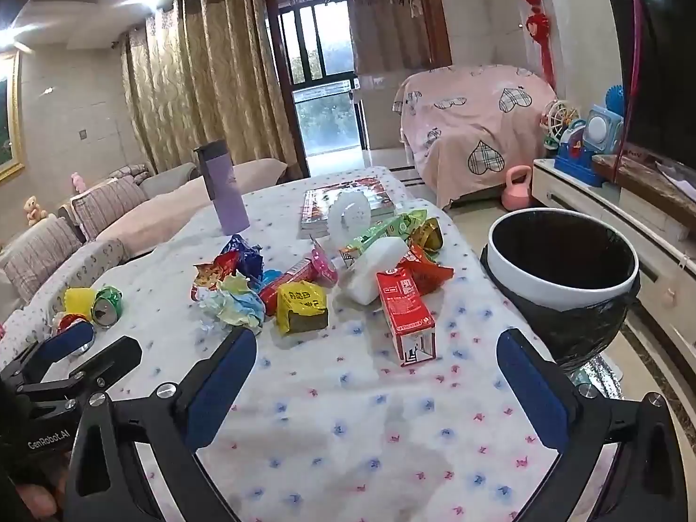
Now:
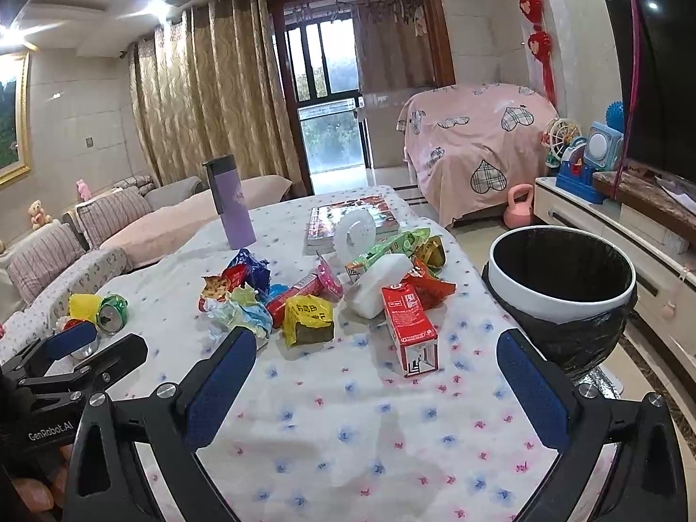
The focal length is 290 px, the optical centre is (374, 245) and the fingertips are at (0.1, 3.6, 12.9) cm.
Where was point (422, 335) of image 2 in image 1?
[418, 323]
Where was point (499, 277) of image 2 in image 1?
[498, 261]
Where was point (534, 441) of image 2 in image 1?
[534, 437]
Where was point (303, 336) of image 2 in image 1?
[297, 324]
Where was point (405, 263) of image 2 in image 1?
[400, 247]
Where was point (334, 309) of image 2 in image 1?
[328, 295]
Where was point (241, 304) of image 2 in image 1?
[233, 293]
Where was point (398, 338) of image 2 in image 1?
[394, 327]
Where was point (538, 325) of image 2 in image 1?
[539, 311]
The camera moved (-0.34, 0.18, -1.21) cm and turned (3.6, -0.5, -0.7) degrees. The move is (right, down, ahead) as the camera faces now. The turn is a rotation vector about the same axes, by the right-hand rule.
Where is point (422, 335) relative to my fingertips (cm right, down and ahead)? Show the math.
In image 1: (418, 323)
Lens distortion: small
Corrected for the turn = (418, 323) rotated by (-3.6, 0.5, 0.7) degrees = (420, 344)
Disparity in y = 344 - 335 = 9 px, too small to triangulate
Depth ≈ 22.3 cm
Right of the camera ≈ 3.8 cm
Down from the camera ≈ 7.2 cm
Offset = (right, down, depth) - fingertips = (3.8, 7.2, 22.3) - (0.1, 3.6, 12.9) = (3.7, 3.6, 9.4) cm
Is that point where the fingertips would close? no
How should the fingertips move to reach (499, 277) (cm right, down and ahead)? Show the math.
In image 1: (498, 261)
Lens distortion: small
Corrected for the turn = (498, 261) rotated by (-3.6, 0.5, 0.7) degrees = (501, 281)
Disparity in y = 281 - 277 = 4 px, too small to triangulate
Depth ≈ 29.6 cm
Right of the camera ≈ 13.6 cm
Down from the camera ≈ 3.5 cm
Offset = (right, down, depth) - fingertips = (13.6, 3.5, 29.6) - (0.1, 3.6, 12.9) = (13.5, -0.1, 16.7) cm
Is that point where the fingertips would close? no
